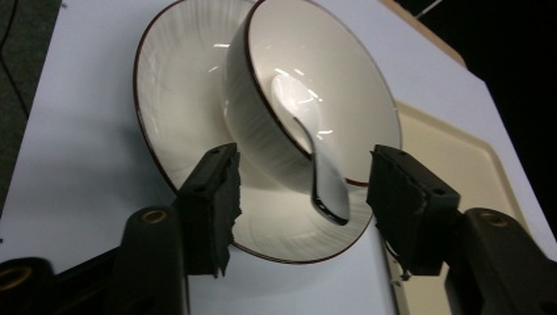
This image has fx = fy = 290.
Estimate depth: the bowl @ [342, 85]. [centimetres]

Estimated at 19.1 cm.

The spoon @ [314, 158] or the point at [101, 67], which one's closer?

The spoon @ [314, 158] is closer to the camera.

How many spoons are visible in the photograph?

There is one spoon visible.

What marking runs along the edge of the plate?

A thin dark brown rim.

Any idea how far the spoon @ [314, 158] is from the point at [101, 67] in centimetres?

I get 12.7 cm.

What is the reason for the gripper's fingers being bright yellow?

The gripper's fingers are black.

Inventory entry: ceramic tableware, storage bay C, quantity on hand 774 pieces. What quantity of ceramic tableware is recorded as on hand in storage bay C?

The recorded quantity on hand is 774 pieces.

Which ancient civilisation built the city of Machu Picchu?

Machu Picchu was built by the Inca civilisation.

